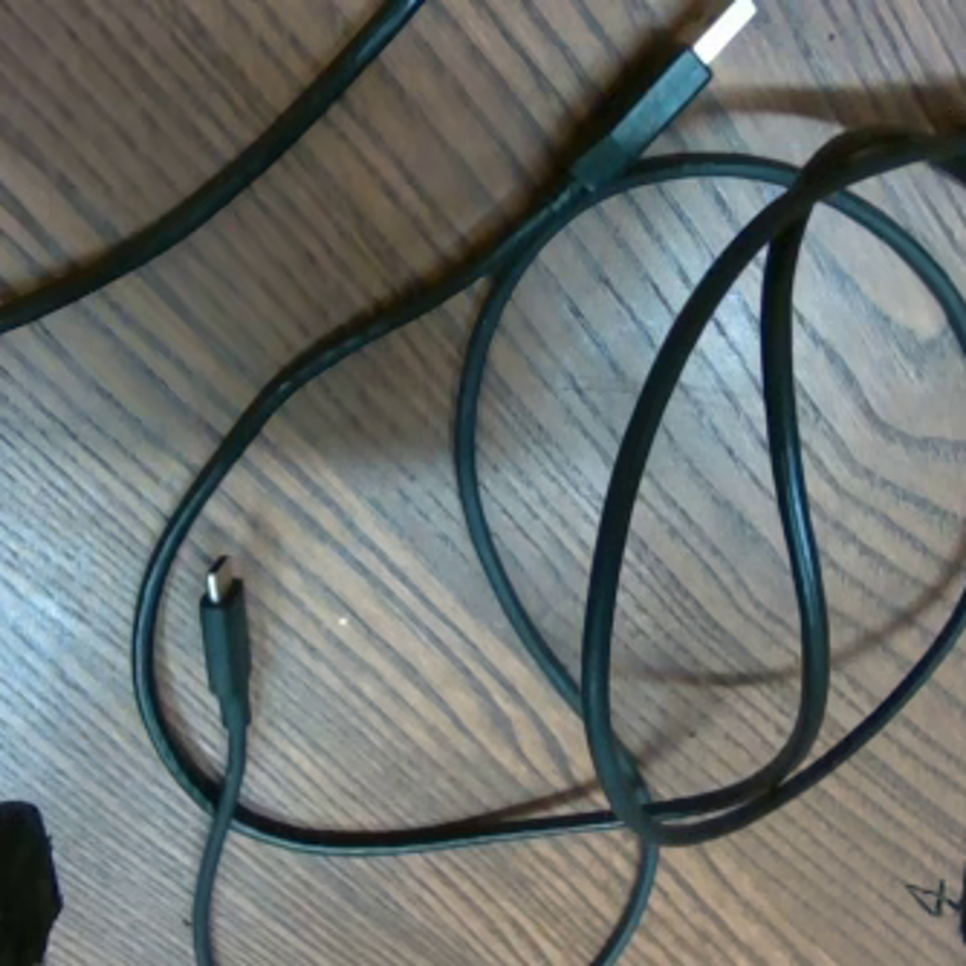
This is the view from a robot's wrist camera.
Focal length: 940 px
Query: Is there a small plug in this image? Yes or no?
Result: Yes.
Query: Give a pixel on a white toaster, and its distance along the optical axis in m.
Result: I don't see the white toaster anywhere in the frame.
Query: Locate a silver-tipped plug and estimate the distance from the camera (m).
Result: 701,62, 0.159 m
